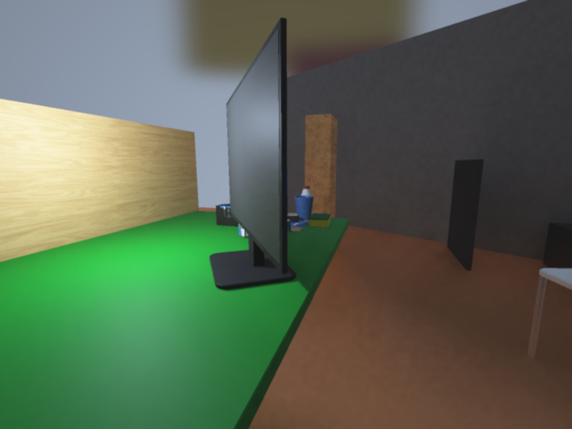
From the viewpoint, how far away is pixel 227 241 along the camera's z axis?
0.910 metres

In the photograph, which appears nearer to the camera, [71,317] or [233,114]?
[71,317]

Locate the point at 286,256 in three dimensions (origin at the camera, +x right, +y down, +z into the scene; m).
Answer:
(0.001, 0.059, 0.410)

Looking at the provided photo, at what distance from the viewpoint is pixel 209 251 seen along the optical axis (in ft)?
2.645

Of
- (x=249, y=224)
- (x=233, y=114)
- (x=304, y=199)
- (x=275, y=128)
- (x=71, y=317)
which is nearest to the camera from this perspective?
(x=275, y=128)

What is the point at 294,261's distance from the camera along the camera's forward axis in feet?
2.364

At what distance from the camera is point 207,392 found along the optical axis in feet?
1.007

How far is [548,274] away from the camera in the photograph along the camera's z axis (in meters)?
1.342

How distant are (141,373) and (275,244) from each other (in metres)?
0.229

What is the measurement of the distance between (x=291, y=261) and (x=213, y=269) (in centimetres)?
19.3

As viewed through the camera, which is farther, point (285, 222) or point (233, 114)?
point (233, 114)

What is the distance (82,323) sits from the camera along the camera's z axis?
0.442 metres

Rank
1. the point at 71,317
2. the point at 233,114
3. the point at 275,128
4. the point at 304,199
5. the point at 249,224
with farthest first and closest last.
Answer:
1. the point at 304,199
2. the point at 233,114
3. the point at 249,224
4. the point at 71,317
5. the point at 275,128

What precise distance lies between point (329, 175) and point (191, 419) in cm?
260.4

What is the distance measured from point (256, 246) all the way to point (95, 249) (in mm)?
516

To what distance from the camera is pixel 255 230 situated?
22.25 inches

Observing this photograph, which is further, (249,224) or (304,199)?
(304,199)

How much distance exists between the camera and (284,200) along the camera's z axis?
0.395 meters

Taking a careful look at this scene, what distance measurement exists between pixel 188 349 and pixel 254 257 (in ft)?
0.951

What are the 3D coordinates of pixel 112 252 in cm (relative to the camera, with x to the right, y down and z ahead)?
(-48.2, 10.4, 80.3)

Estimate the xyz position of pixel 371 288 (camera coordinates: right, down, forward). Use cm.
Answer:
(67.1, 58.2, 226.9)

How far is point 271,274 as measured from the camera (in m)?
0.606

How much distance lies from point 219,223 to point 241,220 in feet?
1.497
